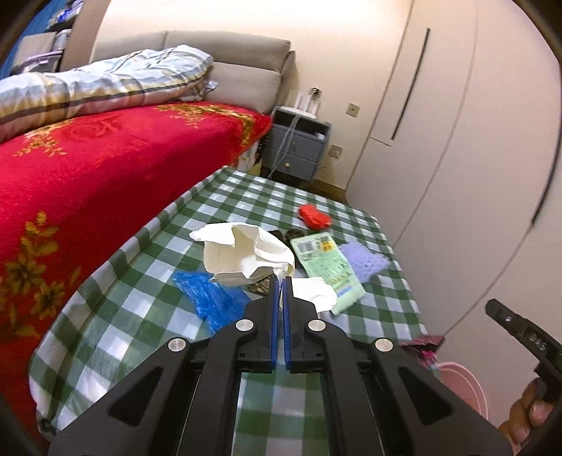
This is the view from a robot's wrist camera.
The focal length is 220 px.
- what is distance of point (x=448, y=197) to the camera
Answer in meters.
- About 0.529 m
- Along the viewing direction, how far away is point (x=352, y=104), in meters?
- About 1.297 m
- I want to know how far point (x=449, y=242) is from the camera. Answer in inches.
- About 19.2 in
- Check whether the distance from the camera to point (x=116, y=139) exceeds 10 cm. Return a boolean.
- True
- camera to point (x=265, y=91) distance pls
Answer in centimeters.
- About 105.0 cm
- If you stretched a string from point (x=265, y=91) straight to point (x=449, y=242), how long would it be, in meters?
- About 1.153 m
